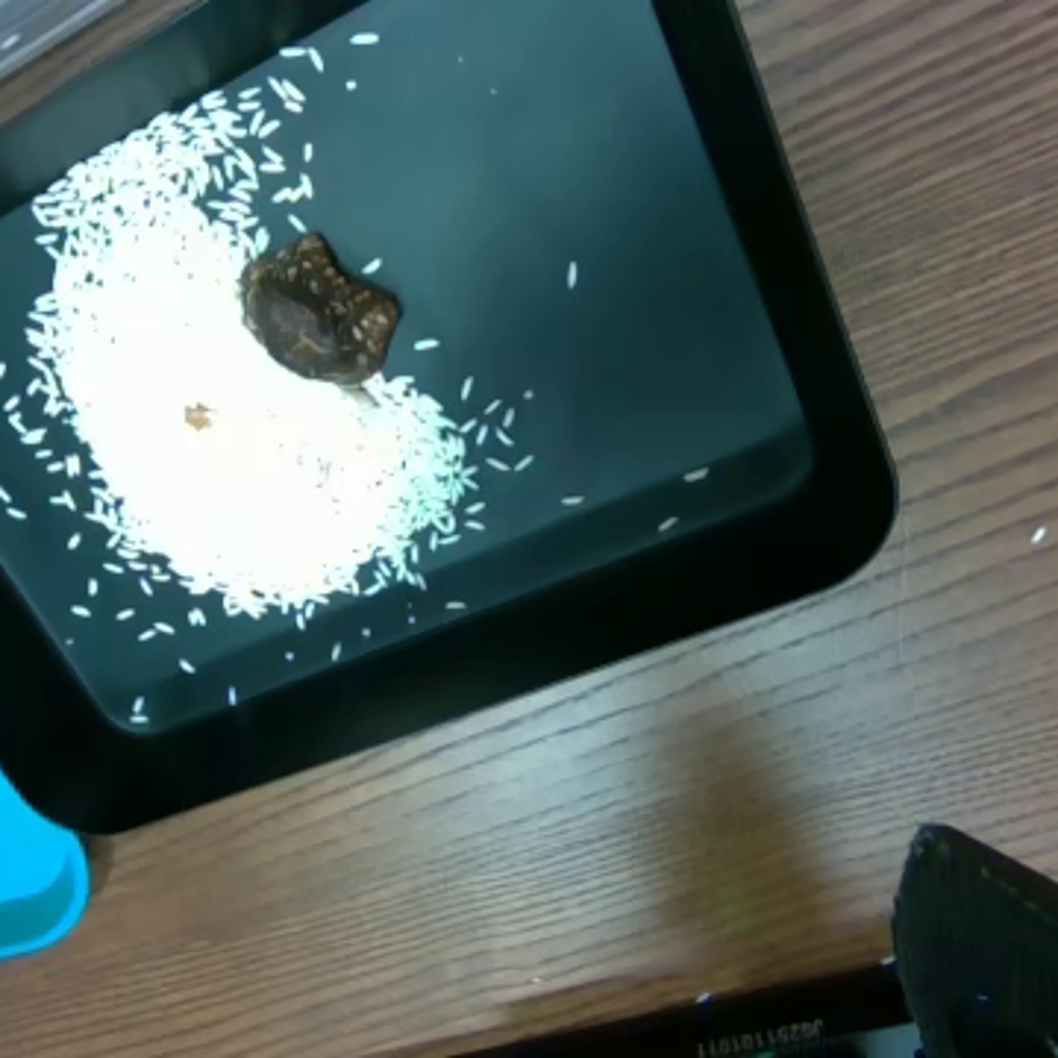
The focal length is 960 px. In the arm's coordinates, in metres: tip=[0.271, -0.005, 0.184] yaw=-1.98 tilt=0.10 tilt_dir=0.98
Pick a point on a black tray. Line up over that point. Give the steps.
Black tray: at (668, 368)
Spot straight below the gripper: (503, 380)
Gap right in the picture ≈ 0.046 m
Gap up in the picture ≈ 0.005 m
Picture right, in the arm's axes = (cos(yaw), sin(yaw)) = (cos(-1.98), sin(-1.98)) = (-0.398, -0.917)
Picture up, in the arm's axes = (-sin(yaw), cos(yaw)) = (0.917, -0.398)
Move = gap right * picture right + gap up * picture up = 0.046 * (-0.398, -0.917) + 0.005 * (0.917, -0.398) = (-0.014, -0.044) m
Target = tip + move = (0.271, -0.005) + (-0.014, -0.044) = (0.257, -0.049) m
Distance to move = sqrt((-0.014)^2 + (-0.044)^2) = 0.046 m
Lined up already (within 0.02 m)? 0.046 >= 0.02, so no
